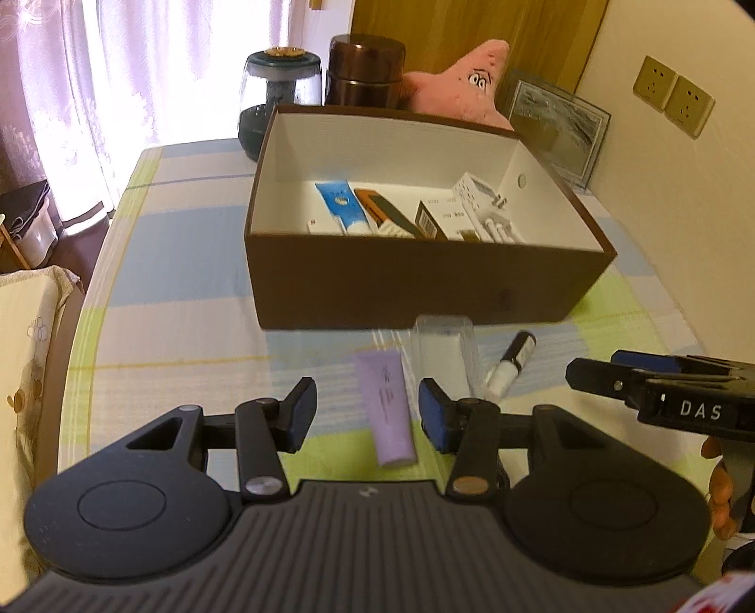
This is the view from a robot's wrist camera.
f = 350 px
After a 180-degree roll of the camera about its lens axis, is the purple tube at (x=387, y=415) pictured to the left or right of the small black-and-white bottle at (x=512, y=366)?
right
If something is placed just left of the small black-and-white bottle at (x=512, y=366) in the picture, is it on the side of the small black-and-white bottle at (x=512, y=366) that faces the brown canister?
yes
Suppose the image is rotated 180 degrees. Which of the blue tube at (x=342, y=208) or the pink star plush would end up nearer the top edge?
the blue tube
